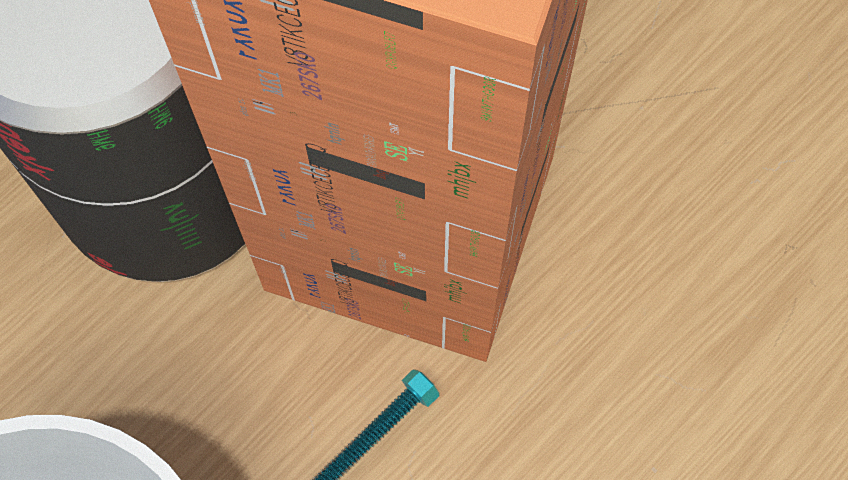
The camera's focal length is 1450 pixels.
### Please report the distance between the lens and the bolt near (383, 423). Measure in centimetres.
about 40.3 cm

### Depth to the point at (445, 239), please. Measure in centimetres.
about 32.0 cm

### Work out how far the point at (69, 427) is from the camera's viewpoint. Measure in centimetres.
about 31.3 cm

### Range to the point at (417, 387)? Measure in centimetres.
about 40.4 cm

